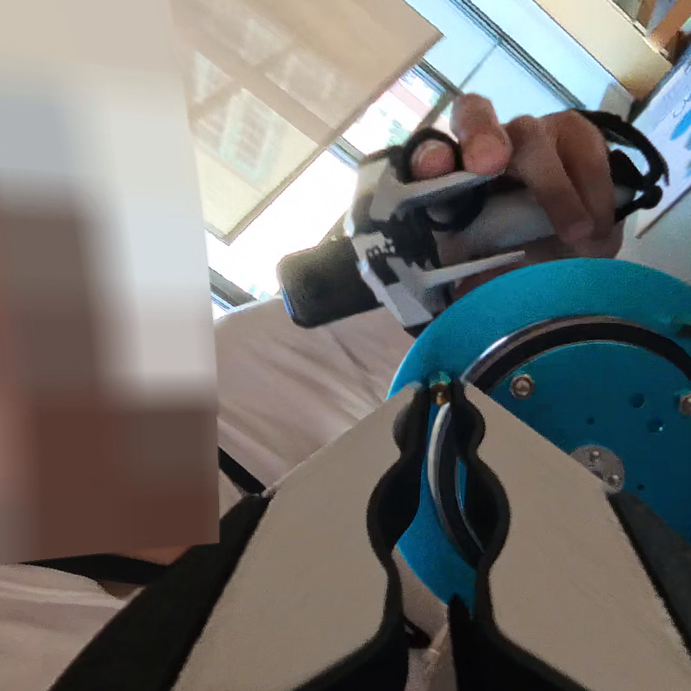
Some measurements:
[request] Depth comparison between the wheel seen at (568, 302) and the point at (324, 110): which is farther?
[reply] point at (324, 110)
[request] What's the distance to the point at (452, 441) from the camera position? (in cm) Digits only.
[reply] 14.6
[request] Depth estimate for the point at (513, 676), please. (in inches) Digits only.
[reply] 2.4
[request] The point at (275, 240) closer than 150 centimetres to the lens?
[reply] no
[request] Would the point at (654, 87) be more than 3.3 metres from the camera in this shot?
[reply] yes
